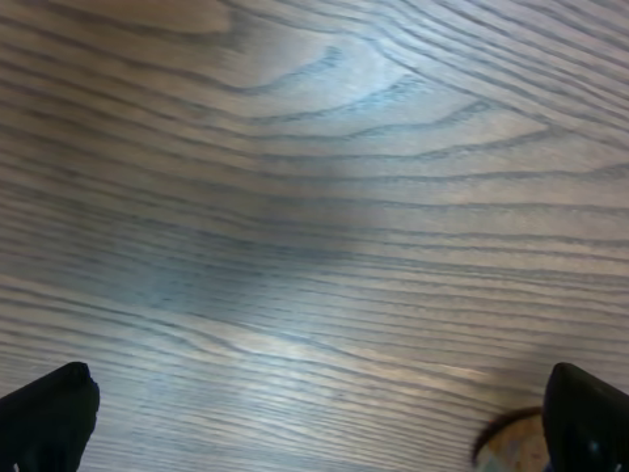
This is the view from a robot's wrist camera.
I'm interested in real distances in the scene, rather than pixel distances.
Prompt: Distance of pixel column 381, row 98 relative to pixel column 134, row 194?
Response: 10.1 centimetres or so.

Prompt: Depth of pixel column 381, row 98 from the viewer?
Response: Approximately 16.0 centimetres.

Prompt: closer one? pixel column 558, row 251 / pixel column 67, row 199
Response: Pixel column 67, row 199 sits closer.

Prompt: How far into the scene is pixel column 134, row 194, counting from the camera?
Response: 16.1 centimetres or so.

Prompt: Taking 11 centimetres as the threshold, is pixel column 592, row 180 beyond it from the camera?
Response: Yes

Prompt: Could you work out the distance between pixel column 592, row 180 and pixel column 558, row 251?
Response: About 3.4 centimetres, straight-line.

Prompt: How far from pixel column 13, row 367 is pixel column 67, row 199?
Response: ~8.5 centimetres

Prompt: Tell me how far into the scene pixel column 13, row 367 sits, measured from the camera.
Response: Roughly 18.3 centimetres from the viewpoint.

